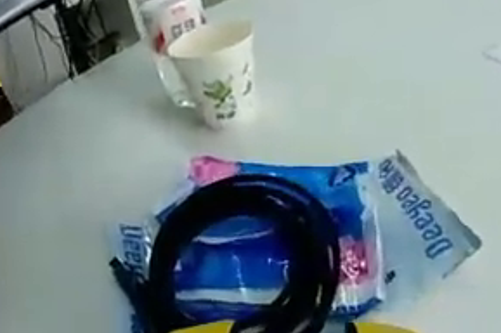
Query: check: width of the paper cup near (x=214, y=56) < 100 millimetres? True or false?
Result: True
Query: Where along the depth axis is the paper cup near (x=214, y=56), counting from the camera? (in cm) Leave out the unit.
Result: 26.7
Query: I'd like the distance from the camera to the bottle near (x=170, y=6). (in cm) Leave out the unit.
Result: 28.7
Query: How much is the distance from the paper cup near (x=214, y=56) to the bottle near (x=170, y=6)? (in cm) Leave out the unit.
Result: 7.3
